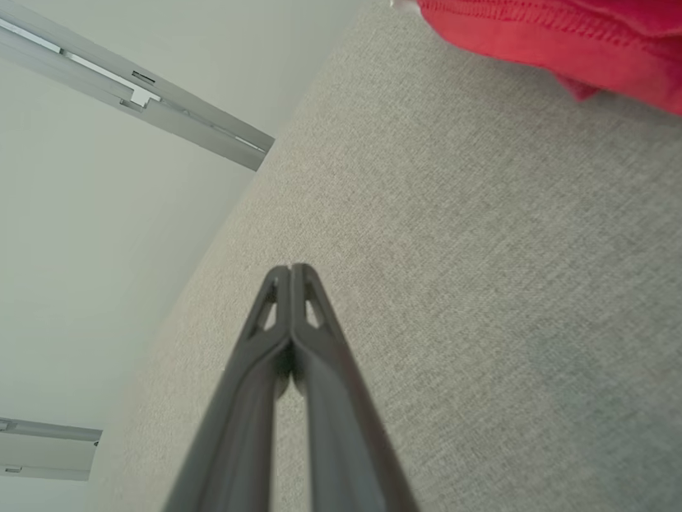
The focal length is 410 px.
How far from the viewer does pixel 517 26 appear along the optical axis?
0.421ft

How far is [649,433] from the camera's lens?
11.9cm

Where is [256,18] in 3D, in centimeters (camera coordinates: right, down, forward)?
(-11.4, -32.3, 52.7)

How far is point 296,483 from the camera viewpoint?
0.206 meters

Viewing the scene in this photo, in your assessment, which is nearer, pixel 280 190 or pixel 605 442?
pixel 605 442

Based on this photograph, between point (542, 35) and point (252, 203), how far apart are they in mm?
286

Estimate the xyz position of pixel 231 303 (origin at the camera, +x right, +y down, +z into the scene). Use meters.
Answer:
(-0.090, 0.039, 0.325)

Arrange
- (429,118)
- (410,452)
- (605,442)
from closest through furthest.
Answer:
(605,442) < (410,452) < (429,118)

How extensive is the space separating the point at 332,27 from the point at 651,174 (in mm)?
532

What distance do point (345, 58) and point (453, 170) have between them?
0.587 feet

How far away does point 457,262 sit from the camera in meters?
0.174

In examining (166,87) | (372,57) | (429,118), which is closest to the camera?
(429,118)

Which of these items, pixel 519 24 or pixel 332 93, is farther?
pixel 332 93

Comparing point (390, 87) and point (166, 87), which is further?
point (166, 87)

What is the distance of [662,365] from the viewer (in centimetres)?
12.1

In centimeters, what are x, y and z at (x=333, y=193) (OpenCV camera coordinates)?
(-0.5, -4.0, 26.1)

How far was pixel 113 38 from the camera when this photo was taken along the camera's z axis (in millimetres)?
480

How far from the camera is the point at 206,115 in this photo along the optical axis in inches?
22.62

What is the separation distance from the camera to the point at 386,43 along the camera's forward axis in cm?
27.5

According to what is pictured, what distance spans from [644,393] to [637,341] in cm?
1.4

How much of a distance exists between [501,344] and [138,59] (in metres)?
0.567

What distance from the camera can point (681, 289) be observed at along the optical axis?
123 mm
